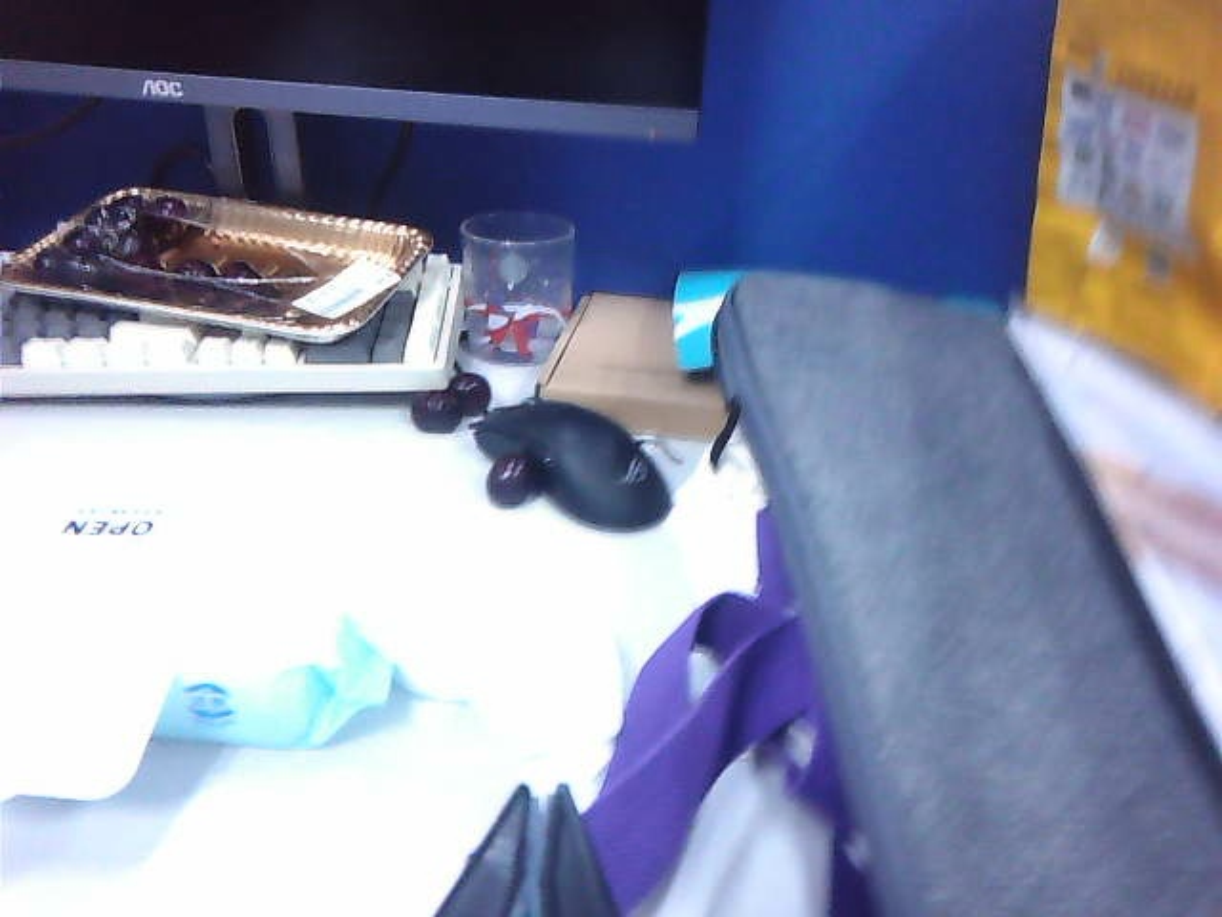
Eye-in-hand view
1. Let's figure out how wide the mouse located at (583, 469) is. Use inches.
Roughly 2.1 in
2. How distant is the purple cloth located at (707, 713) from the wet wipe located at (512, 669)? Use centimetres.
Roughly 10.5 cm
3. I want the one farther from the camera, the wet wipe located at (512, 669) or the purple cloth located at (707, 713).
The wet wipe
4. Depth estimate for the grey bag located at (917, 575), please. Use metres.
Roughly 0.281 m
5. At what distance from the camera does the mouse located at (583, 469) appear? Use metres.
Roughly 0.443 m
